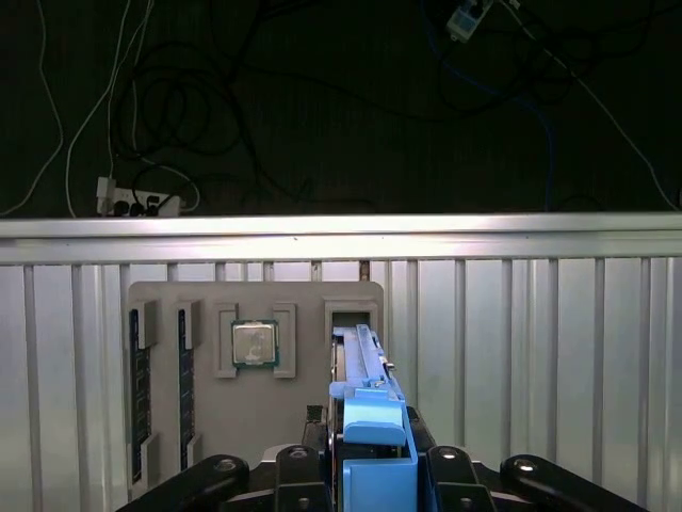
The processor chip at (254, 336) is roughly 4cm across.
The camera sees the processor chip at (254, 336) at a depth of 33cm.
